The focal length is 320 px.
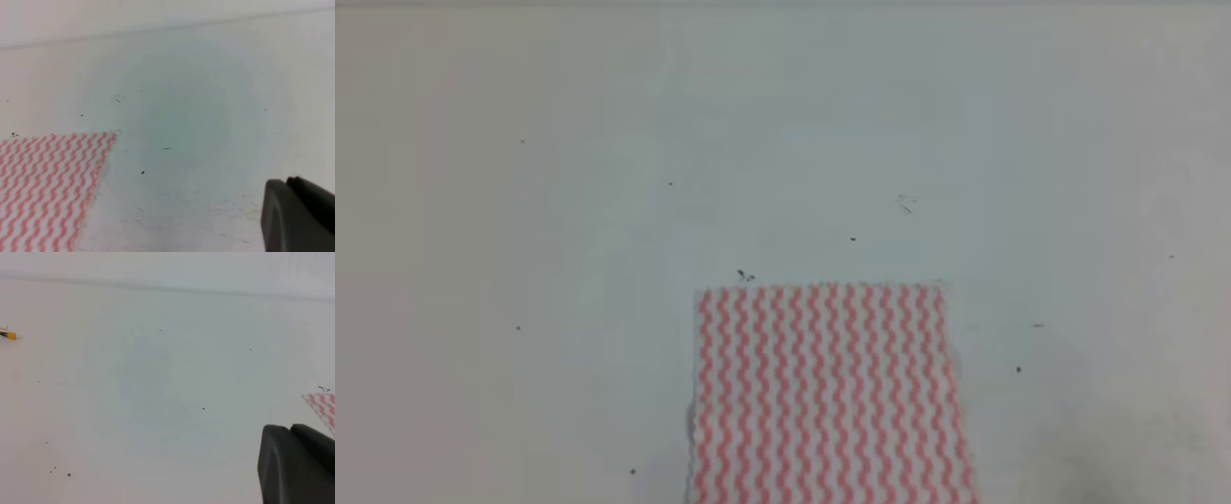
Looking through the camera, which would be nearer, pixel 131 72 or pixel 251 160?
pixel 251 160

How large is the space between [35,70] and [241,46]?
392mm

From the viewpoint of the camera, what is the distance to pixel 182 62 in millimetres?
548

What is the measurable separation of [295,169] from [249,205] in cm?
6.6

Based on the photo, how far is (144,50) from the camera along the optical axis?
0.610 m

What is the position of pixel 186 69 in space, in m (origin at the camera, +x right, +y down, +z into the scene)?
(0.042, -0.109, 0.526)

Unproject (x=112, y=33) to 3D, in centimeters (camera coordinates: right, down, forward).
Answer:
(-10.2, -21.0, 65.9)

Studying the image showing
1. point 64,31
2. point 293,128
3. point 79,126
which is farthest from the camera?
point 64,31

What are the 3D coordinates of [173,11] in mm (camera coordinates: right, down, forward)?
(21, -240, 622)

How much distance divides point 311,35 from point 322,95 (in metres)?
0.184

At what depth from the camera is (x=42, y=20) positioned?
2.125 feet

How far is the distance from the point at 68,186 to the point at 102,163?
0.046 meters

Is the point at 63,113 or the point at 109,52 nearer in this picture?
the point at 63,113

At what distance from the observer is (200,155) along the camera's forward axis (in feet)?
1.166

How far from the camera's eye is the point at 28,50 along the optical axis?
71.2cm

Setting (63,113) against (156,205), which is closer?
(156,205)

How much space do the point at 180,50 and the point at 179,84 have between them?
0.118 meters

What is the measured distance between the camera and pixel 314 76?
0.447 meters

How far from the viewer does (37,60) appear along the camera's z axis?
2.172 ft

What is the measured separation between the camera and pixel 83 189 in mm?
337

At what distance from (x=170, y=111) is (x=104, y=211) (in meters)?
0.180

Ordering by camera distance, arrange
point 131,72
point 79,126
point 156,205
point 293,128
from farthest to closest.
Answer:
point 131,72, point 79,126, point 293,128, point 156,205

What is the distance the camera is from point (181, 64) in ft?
1.787
